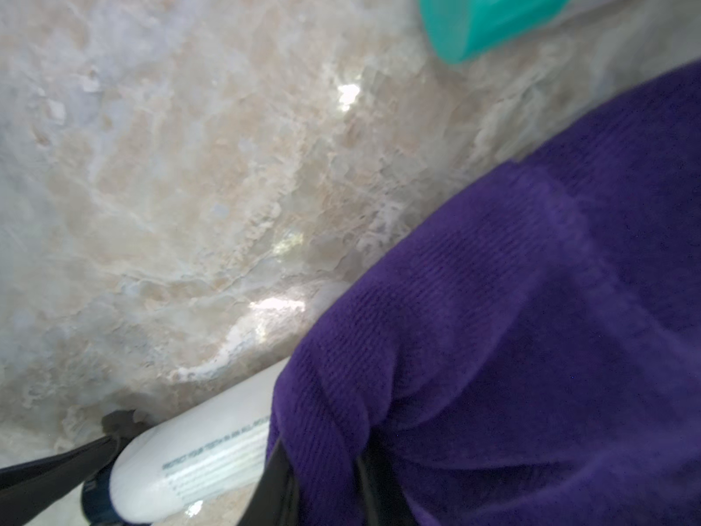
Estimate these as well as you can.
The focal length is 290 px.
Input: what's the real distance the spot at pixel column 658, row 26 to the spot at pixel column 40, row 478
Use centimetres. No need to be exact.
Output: About 23 centimetres.
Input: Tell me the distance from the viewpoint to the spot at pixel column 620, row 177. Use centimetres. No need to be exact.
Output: 8 centimetres.
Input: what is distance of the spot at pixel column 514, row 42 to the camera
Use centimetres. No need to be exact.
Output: Maybe 8 centimetres.
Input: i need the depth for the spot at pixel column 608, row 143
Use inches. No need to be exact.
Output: Looks like 3 inches.
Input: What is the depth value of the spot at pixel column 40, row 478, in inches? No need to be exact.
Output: The camera is 4 inches from the spot at pixel column 40, row 478.
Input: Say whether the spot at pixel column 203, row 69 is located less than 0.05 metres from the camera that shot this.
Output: Nope.
